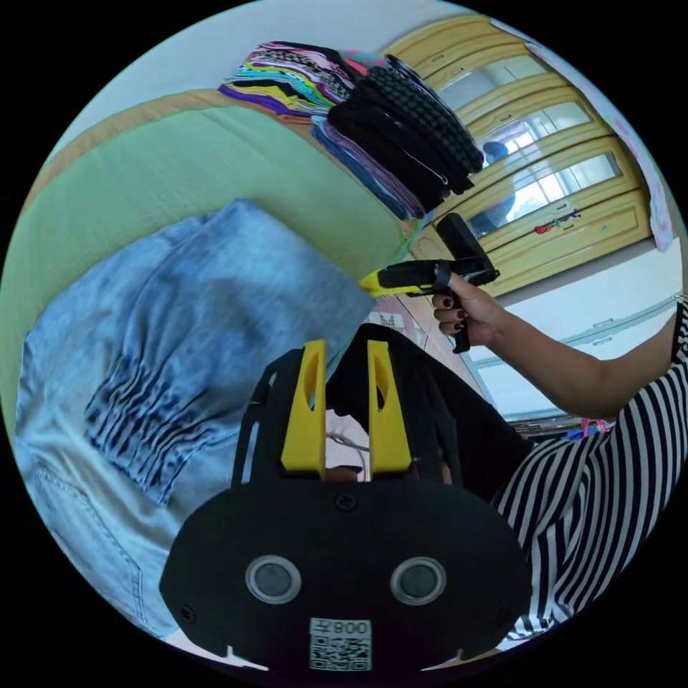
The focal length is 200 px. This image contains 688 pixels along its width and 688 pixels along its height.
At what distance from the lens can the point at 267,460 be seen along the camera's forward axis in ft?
0.202

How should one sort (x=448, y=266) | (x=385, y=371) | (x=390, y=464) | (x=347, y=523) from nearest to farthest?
(x=347, y=523), (x=390, y=464), (x=385, y=371), (x=448, y=266)

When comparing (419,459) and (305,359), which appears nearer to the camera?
(419,459)

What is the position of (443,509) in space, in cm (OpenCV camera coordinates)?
(2.8, 4.5, 4.3)

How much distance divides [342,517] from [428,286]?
0.229 metres

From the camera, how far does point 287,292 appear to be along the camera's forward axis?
225 millimetres

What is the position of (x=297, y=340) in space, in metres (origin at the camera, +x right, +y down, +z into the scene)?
(-0.054, -0.012, 0.220)

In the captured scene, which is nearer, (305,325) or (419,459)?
(419,459)

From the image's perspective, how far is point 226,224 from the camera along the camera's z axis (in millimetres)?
197

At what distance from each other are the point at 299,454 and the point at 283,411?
0.020m

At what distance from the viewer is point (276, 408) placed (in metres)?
0.080

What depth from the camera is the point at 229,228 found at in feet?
0.655

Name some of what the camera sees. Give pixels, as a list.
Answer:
- green woven mat (165, 165)
- light blue jeans (179, 344)

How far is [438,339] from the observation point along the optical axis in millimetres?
1385

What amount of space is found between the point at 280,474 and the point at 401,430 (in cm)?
4.7

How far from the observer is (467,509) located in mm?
42

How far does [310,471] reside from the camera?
61mm
